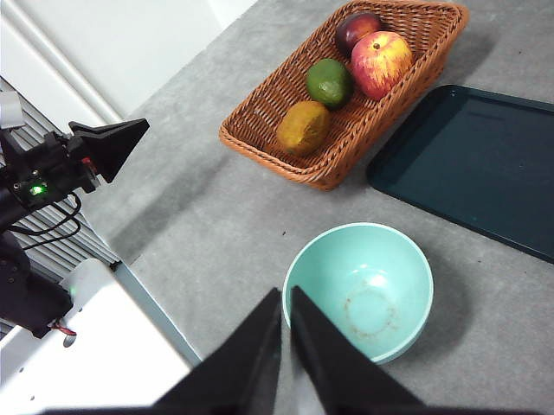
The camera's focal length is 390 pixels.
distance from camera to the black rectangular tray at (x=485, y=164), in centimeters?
Around 38.6 centimeters.
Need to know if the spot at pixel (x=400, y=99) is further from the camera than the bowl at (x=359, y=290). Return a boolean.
True
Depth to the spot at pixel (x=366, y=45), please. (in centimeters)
45.3 centimeters from the camera.
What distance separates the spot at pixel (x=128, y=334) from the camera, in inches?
17.5 inches or so.
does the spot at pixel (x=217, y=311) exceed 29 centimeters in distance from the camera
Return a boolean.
True
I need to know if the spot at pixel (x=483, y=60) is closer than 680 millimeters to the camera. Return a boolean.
True
